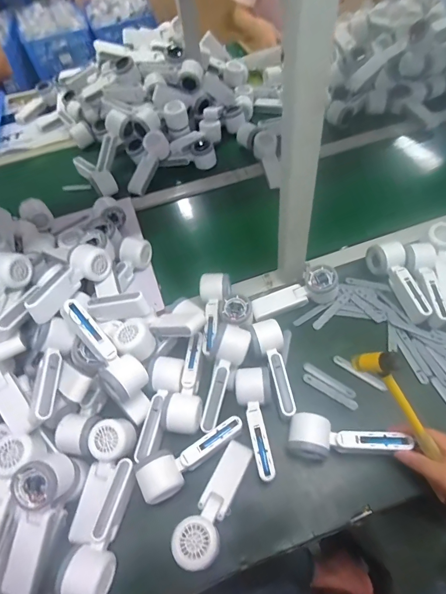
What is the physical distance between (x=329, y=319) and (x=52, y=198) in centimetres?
100.1

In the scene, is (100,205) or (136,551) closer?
(136,551)

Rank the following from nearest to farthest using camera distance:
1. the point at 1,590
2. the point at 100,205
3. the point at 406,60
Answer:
the point at 1,590 → the point at 100,205 → the point at 406,60

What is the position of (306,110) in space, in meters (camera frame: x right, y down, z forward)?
(0.100, -0.222, 0.426)

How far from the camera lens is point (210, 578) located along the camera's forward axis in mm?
445

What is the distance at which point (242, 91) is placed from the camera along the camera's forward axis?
1049mm

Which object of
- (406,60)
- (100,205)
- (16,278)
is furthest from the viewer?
(406,60)

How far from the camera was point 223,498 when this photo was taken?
46.9cm

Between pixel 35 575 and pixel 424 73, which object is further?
pixel 424 73

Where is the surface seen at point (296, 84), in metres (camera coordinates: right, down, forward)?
(0.083, -0.238, 0.404)

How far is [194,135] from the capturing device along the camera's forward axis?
2.952 feet

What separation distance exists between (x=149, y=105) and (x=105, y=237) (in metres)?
0.442

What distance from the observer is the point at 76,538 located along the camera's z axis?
1.537ft

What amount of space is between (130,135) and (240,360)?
2.250 feet

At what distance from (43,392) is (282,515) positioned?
38.5 centimetres

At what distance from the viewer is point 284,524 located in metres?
0.467

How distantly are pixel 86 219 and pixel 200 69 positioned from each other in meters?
0.522

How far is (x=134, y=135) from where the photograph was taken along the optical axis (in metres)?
0.930

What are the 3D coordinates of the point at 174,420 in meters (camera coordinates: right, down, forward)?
(-0.072, 0.186, 0.520)

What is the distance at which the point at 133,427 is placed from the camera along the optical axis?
53.8cm

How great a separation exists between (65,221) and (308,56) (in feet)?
2.064

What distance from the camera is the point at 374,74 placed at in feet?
3.376
